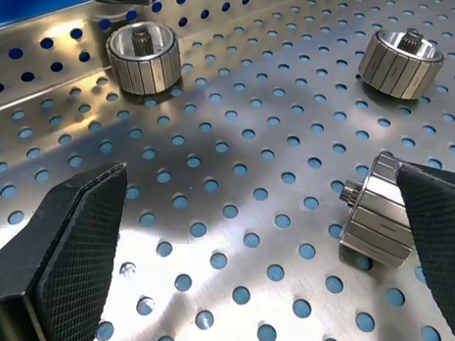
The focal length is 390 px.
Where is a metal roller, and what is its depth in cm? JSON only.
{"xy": [400, 65], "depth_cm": 20.1}
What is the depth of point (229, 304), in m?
0.139
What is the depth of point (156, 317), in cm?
13.6
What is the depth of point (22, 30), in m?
0.188
